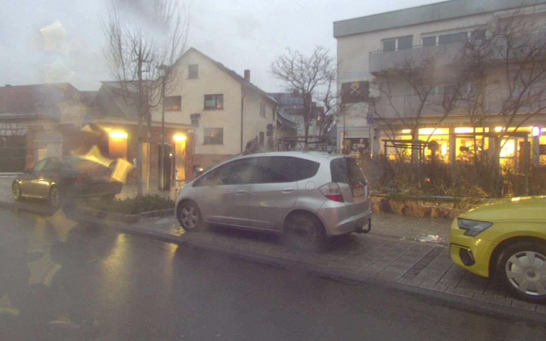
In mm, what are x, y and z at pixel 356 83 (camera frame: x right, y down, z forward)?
(5600, -5731, 26487)

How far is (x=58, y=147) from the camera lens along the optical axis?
59.8 feet

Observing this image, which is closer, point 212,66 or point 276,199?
point 276,199

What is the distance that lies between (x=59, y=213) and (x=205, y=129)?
2161 centimetres

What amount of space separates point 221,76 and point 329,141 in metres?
20.5

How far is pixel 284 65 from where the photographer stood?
11.4m

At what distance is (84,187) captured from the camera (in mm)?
9941

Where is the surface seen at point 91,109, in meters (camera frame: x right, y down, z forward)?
(-21.10, -6.83, 42.96)

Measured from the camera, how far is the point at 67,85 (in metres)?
48.3

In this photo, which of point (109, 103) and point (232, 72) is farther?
point (109, 103)

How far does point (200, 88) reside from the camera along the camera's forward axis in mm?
30930

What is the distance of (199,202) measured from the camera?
716 cm

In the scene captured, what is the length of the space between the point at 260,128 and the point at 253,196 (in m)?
29.7

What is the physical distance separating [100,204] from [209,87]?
22.1 m

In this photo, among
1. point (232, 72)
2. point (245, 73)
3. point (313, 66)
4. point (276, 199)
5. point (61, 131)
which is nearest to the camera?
point (276, 199)

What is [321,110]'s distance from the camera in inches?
502

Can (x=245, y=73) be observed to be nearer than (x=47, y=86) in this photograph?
Yes

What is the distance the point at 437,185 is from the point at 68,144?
15.5 metres

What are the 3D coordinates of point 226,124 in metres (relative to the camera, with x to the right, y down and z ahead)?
(-3.70, -3.54, 30.40)

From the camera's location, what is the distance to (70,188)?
989 centimetres

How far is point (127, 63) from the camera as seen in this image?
9.65 meters

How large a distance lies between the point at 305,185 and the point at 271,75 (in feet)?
21.1

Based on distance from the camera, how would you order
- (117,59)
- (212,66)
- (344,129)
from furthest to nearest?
(212,66)
(344,129)
(117,59)
